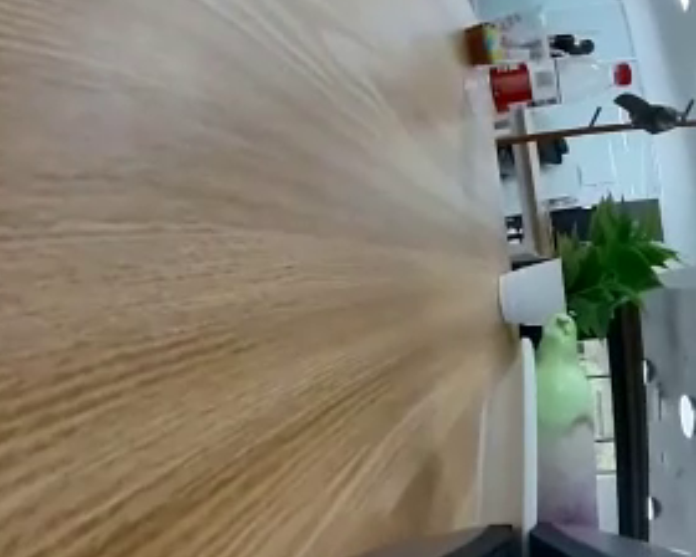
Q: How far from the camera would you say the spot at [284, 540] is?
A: 11.2 centimeters
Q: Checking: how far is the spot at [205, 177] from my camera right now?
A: 12.0 centimeters
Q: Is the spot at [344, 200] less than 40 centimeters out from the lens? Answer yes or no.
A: yes
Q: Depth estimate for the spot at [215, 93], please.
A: 12.5 centimeters
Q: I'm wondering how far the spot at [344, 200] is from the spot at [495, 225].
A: 43.2 centimeters
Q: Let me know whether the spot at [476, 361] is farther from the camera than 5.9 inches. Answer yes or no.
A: yes
